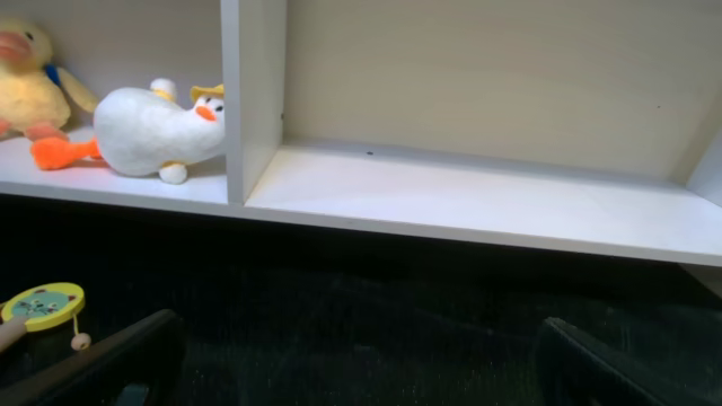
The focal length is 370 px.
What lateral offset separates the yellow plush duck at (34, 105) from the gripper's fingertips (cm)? 31.4 cm to the left or so.
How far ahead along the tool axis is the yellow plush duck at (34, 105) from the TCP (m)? Something like 0.273 m.
